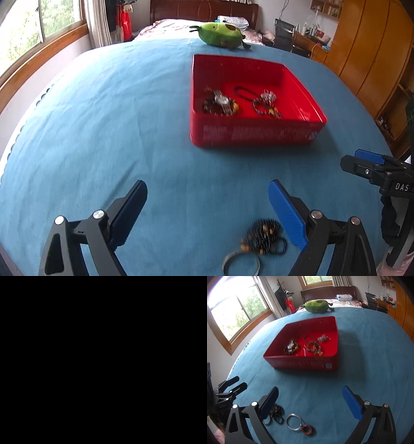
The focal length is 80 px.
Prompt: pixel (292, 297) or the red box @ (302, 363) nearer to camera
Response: The red box @ (302, 363)

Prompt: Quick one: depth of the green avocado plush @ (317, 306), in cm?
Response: Approx. 46.1 centimetres

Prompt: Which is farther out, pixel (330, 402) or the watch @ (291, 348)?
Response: The watch @ (291, 348)

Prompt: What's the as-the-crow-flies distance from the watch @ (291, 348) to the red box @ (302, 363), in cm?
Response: Approx. 12.5 centimetres

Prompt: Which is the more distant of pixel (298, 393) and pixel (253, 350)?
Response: Pixel (253, 350)

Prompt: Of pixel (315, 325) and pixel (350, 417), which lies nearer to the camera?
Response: Pixel (350, 417)

